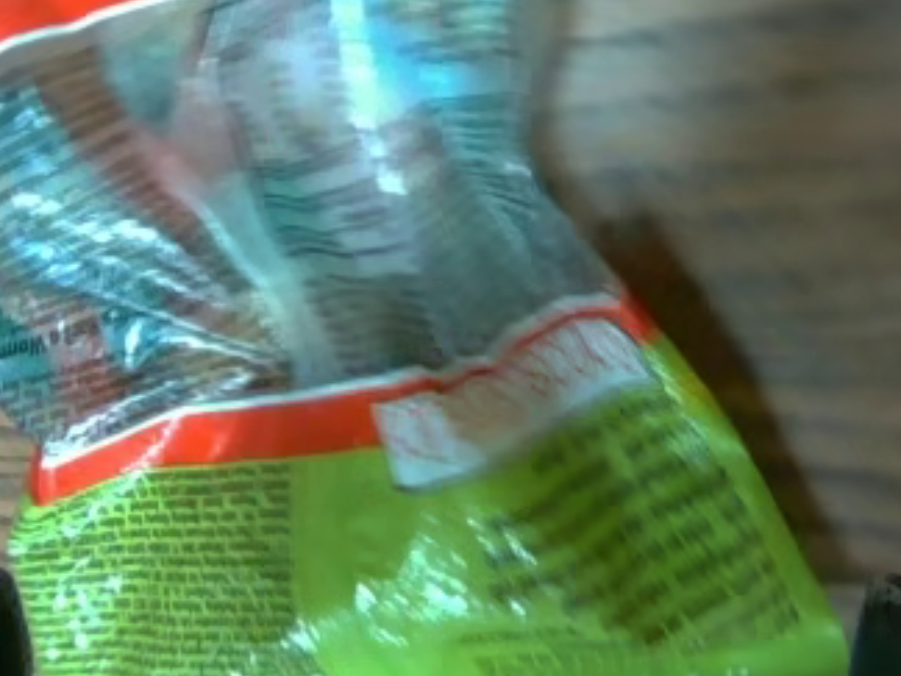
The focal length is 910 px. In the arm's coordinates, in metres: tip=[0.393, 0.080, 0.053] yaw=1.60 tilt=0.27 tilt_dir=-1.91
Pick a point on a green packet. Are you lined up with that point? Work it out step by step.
Green packet: at (493, 630)
Where the gripper would land: (483, 493)
Error right in the image ≈ 0.003 m
Error up in the image ≈ -0.017 m
Image right, in the arm's axes = (cos(yaw), sin(yaw)) = (cos(1.60), sin(1.60)) = (-0.029, 1.000)
Image up, in the arm's axes = (-sin(yaw), cos(yaw)) = (-1.000, -0.029)
Move = error right × image right + error up × image up = 0.003 × (-0.029, 1.000) + (-0.017) × (-1.000, -0.029) = (0.017, 0.003) m
New position = tip + move = (0.393, 0.080) + (0.017, 0.003) = (0.410, 0.083) m
Length of the move = √(0.017² + 0.003²) = 0.017 m
Lined up (within 0.02 m)? 0.017 < 0.02, so yes
